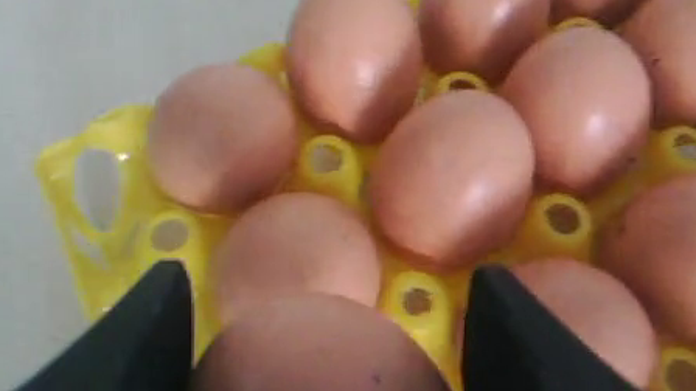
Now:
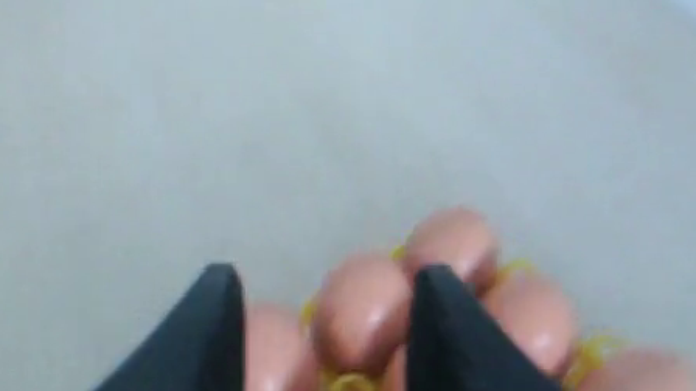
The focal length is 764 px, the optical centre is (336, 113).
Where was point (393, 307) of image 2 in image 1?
[524, 3]
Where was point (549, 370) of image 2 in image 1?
out of view
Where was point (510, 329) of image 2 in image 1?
[676, 40]
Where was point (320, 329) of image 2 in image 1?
[430, 22]
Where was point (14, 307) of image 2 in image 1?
out of view
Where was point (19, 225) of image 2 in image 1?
out of view
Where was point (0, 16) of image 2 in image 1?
out of view
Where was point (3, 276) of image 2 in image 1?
out of view
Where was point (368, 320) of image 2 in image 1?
[493, 14]
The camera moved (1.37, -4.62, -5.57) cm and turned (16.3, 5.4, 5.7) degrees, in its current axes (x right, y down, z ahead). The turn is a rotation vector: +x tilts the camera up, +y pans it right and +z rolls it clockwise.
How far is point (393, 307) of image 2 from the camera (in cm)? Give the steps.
Match in image 1: (524, 3)
Lens distortion: small
Corrected for the turn = (524, 3) rotated by (-16.3, -5.4, -5.7) degrees = (448, 207)
Shift in y = 207 − 307 = -100 px
Pixels from centre = 207 − 113 = 94 px
Depth = (focal length × move down − pixels from centre × move ahead) ÷ shift = (764 × (-4.62) − 94 × (-5.57)) ÷ (-100) = (-3529.68 − (-523.58)) ÷ (-100) = -3006.1 ÷ (-100) = 30.1 cm
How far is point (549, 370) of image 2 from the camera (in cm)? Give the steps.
Match in image 1: out of view, so can't triangulate
Depth by eye ≈ 29.0 cm
